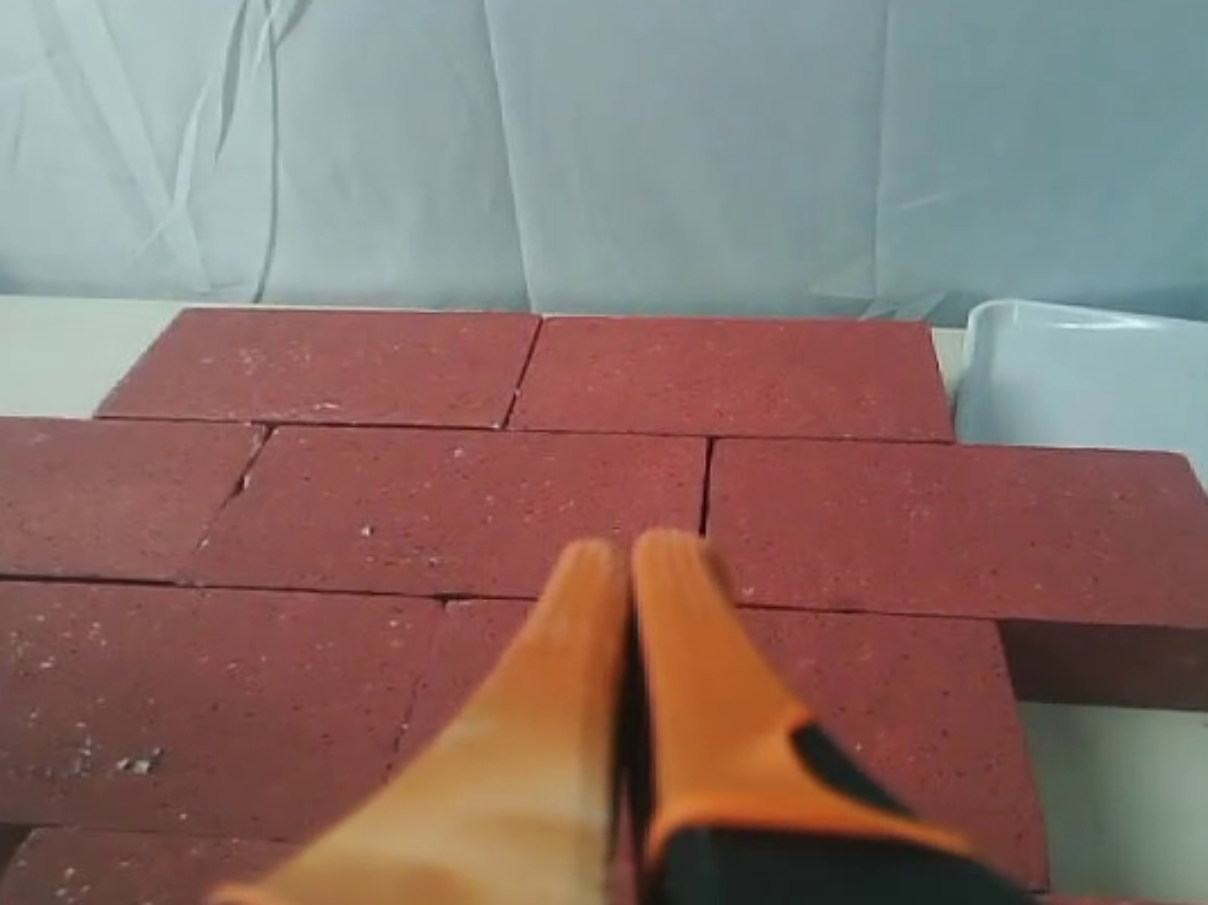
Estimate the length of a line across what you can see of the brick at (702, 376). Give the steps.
Real size ~ 23.4 cm
Opposite edges: (529, 372), (940, 382)
Size in the image = sqrt((940 - 529)**2 + (382 - 372)**2) = 411 px
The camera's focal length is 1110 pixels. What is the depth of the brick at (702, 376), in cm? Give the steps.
Depth = focal length * real size / size in the image = 1110 * 23.4 / 411 = 63.2 cm
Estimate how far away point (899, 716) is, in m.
0.436
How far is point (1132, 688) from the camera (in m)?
0.490
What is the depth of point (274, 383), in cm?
65.3
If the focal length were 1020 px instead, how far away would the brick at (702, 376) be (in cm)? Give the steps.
Depth = focal length * real size / size in the image = 1020 * 23.4 / 411 = 58.1 cm
